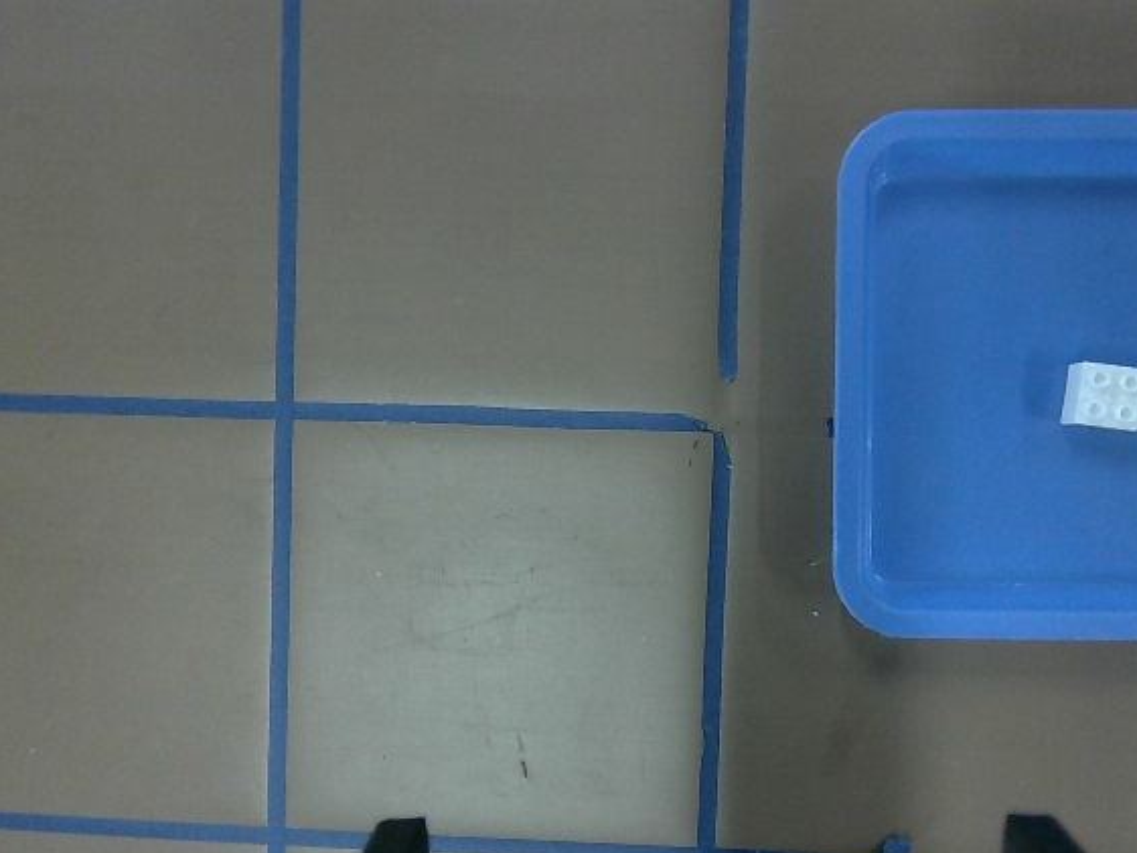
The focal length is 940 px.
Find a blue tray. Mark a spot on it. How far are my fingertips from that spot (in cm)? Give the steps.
Where the fingertips would meet: pixel (720, 827), depth ≈ 16.0 cm
Blue tray: pixel (1018, 244), depth ≈ 49.9 cm
Forward = object depth − fingertip depth = 49.9 − 16.0 = 33.9 cm
Right of the fingertips ≈ 18.4 cm
Down from the fingertips ≈ -18.8 cm
Straight-line distance = √(forward² + right² + down²) = √(33.9² + 18.4² + (-18.8)²) = 42.9 cm
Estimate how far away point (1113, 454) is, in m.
0.504
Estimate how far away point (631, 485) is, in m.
0.514
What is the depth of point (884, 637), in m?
0.514
